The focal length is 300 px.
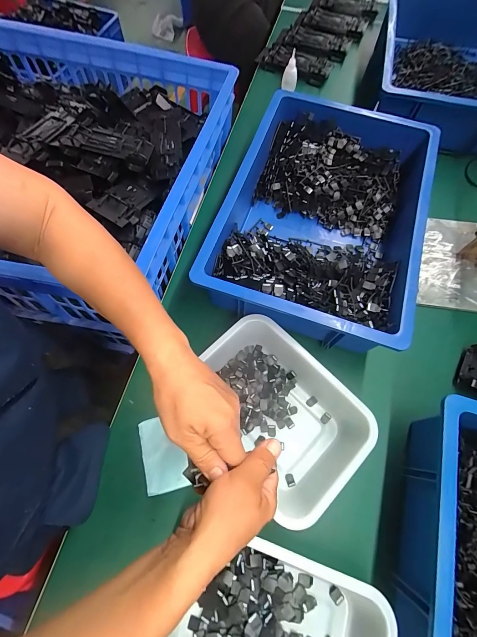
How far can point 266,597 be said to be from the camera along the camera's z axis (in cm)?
37.5

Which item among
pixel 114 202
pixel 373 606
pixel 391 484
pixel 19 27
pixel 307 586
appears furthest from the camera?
pixel 19 27

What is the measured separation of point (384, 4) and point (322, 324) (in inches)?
41.50

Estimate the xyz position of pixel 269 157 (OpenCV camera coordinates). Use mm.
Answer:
(63, -326, 609)

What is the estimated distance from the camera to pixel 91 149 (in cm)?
59.4

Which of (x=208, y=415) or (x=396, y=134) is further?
(x=396, y=134)

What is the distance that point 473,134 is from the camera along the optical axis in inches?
25.46

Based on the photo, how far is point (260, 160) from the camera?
603 millimetres

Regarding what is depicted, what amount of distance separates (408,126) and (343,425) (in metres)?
0.56

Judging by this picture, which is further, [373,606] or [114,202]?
[114,202]

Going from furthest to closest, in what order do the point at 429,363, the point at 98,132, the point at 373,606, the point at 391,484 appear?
1. the point at 98,132
2. the point at 429,363
3. the point at 391,484
4. the point at 373,606

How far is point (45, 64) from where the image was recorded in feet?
2.44

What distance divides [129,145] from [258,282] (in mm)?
420

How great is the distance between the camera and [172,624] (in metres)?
0.21

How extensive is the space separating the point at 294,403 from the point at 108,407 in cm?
28.2

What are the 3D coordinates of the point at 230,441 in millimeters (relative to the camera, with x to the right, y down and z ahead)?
(-7, 108, 263)

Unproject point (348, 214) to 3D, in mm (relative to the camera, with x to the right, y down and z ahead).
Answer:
(214, -202, 582)

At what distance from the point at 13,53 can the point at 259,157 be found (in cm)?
67.7

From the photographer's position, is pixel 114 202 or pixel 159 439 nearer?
pixel 159 439

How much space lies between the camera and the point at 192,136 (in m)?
0.66

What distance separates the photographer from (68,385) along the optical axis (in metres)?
0.38

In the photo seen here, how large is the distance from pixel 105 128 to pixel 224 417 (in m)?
0.69

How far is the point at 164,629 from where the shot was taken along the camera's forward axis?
0.21 m
